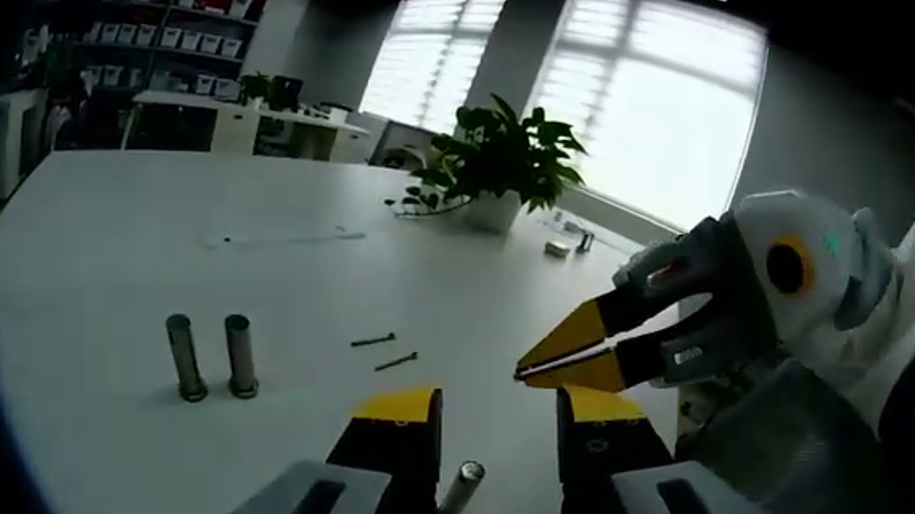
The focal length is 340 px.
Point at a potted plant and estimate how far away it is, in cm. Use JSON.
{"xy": [505, 163], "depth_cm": 87.3}
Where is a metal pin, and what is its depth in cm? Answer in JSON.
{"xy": [243, 386], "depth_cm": 18.8}
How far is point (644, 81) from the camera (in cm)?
224.1
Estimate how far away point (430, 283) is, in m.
0.51
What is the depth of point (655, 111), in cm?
221.8
